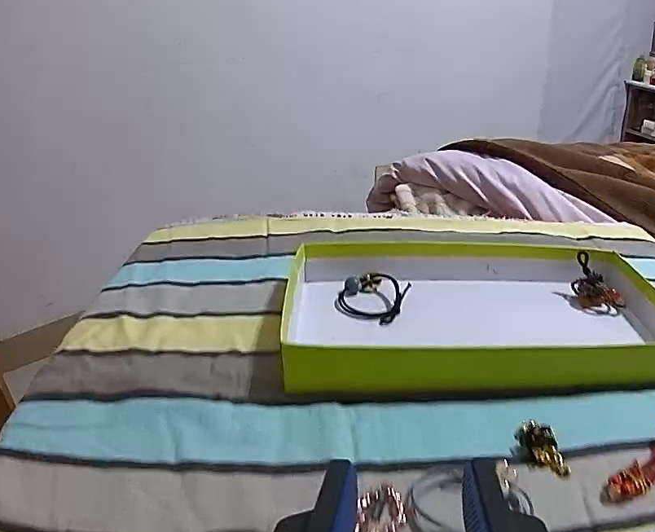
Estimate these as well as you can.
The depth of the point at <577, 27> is 178 centimeters.
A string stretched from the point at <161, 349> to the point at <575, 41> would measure 214 centimeters.
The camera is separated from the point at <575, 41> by 181 centimeters.
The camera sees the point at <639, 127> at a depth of 213 centimeters.
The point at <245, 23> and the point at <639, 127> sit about 199 centimeters from each other.
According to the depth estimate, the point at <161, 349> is 33 centimeters from the camera.
